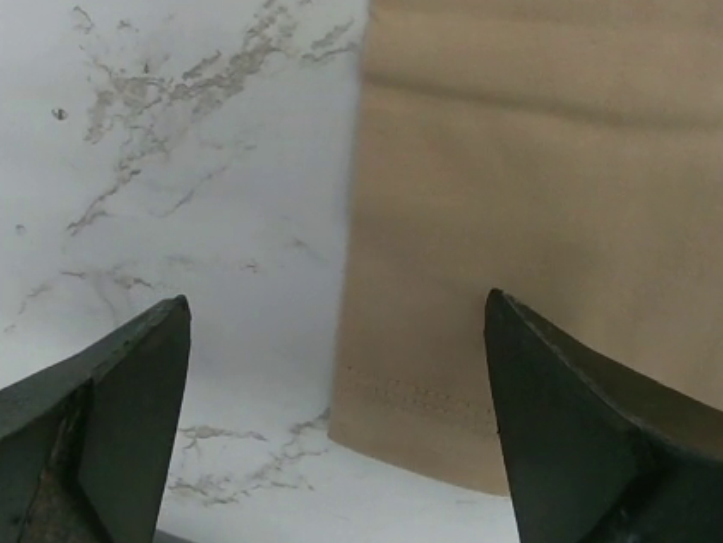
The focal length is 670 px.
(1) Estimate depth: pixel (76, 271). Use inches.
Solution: 7.3 in.
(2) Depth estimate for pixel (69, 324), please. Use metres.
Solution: Estimated at 0.195 m.
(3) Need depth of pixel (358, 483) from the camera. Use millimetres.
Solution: Estimated at 191 mm.
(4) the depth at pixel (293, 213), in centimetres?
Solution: 16.0 cm or so.
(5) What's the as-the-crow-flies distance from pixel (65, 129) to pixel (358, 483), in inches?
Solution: 4.9 in or so.
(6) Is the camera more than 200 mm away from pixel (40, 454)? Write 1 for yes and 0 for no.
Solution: 0
